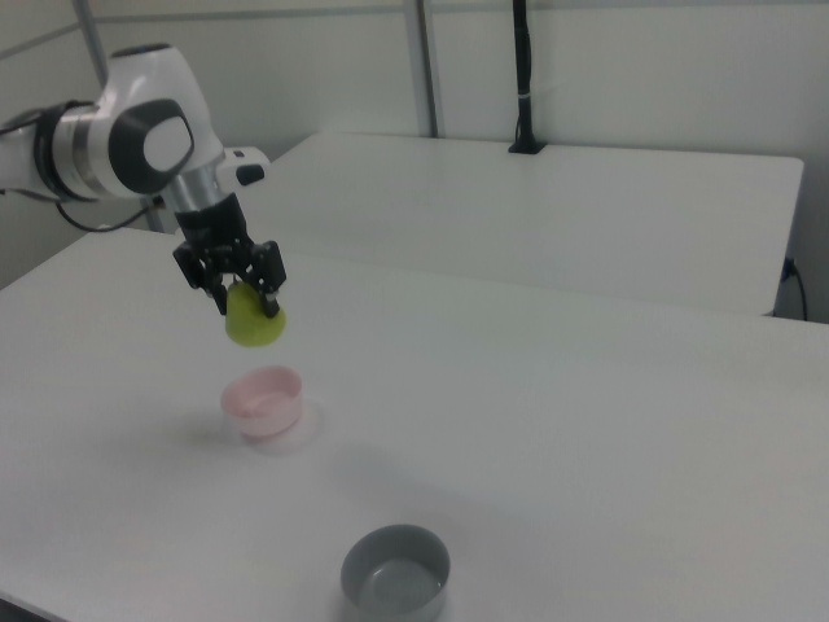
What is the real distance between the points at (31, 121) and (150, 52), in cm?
14.1
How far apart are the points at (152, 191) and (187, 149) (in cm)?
5.8
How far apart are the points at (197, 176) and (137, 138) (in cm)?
11.5
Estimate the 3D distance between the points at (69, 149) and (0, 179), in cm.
7.0
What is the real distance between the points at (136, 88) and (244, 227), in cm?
21.5
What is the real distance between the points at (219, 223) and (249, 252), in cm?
5.4
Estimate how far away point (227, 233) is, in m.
0.934
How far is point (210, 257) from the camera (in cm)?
97.1
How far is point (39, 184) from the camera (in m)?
0.812
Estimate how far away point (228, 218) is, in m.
0.929
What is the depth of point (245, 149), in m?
0.941
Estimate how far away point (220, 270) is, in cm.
98.9
